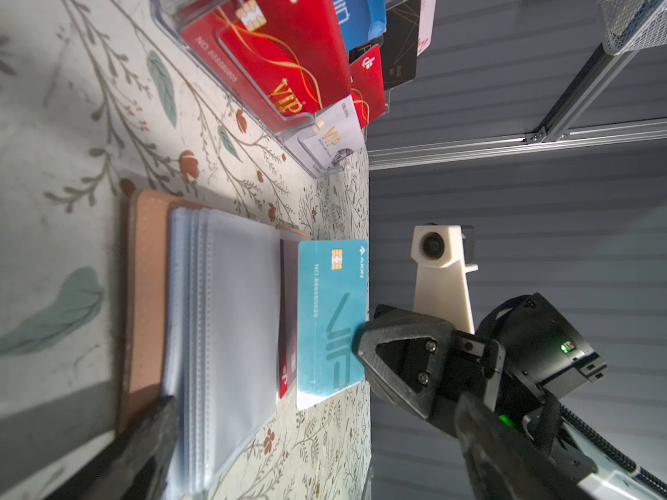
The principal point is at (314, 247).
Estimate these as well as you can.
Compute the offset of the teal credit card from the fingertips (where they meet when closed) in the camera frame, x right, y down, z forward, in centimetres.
(1.0, -1.8, 6.7)

